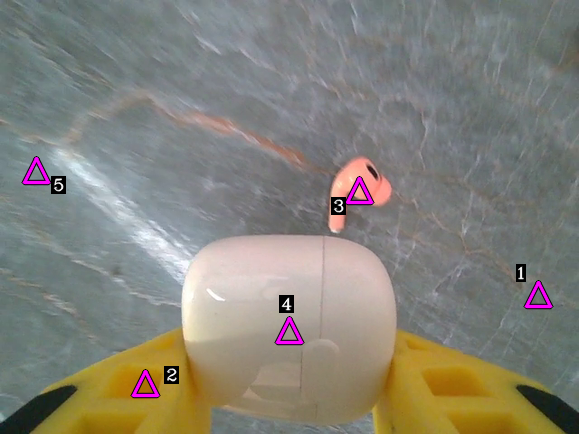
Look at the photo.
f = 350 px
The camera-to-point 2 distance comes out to 0.07m.
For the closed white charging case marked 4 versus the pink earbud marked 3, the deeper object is the pink earbud.
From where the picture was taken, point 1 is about 0.16m away.
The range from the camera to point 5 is 0.15m.
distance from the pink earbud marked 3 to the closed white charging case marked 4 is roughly 0.08m
